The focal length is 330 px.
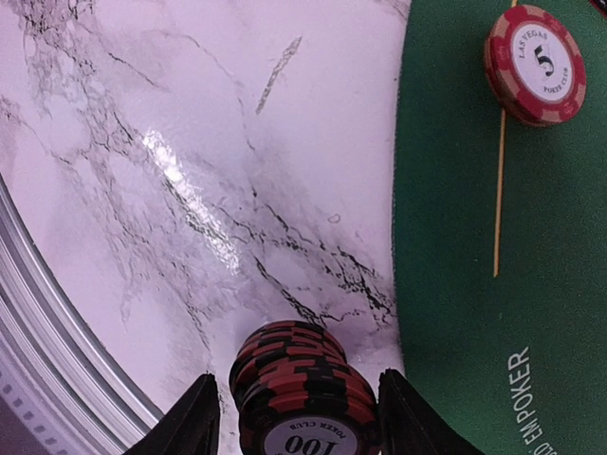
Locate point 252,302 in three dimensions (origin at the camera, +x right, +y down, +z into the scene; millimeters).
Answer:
(-15, 26, 108)

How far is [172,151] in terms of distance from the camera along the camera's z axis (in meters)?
0.100

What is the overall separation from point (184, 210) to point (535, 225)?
0.402 feet

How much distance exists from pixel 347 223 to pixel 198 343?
69 mm

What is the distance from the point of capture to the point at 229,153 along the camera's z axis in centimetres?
9.9

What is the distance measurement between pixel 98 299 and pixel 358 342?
102 millimetres

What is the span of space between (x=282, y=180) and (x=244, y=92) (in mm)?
31

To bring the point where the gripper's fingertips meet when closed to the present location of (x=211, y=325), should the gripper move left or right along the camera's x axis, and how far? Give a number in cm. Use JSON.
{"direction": "left", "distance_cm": 3.1}

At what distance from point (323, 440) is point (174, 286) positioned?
0.071 metres

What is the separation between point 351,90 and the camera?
0.308ft

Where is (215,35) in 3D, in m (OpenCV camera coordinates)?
(-0.026, -0.062, 0.093)

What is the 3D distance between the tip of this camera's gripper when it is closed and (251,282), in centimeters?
3.9

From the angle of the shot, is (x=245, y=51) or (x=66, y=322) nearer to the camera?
(x=245, y=51)

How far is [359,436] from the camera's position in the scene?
71mm

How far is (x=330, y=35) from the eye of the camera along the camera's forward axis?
3.58 inches

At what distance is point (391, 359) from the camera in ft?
0.357

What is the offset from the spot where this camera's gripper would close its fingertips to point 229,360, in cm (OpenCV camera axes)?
(-2.6, -0.2, 1.9)

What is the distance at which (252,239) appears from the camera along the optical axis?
0.341ft

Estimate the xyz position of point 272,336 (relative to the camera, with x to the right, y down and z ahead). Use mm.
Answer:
(-7, 35, 99)

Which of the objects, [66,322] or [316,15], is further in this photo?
[66,322]

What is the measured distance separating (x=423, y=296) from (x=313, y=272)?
0.038 m

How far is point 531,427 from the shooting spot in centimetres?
11.1

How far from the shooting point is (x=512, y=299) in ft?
0.329

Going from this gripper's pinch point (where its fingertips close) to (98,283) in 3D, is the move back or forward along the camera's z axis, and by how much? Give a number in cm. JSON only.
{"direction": "forward", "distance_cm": 1.7}
